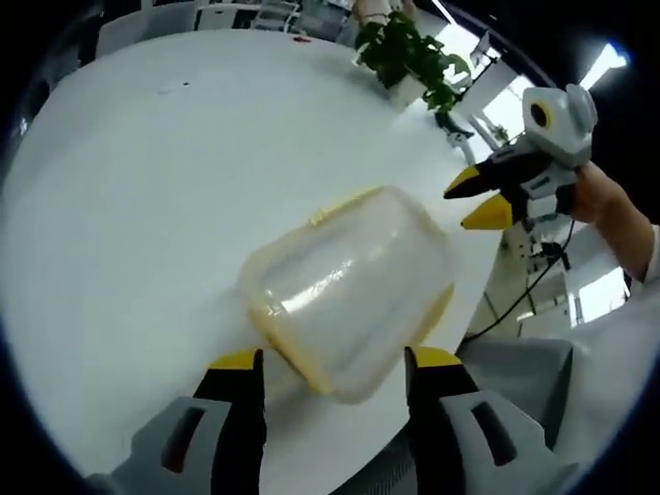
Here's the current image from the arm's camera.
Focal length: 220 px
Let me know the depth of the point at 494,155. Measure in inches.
7.0 in
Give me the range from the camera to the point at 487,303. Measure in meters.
1.714 m
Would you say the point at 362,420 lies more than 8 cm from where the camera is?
yes
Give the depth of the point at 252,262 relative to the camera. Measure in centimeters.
18.1 cm
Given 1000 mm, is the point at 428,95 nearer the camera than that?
yes
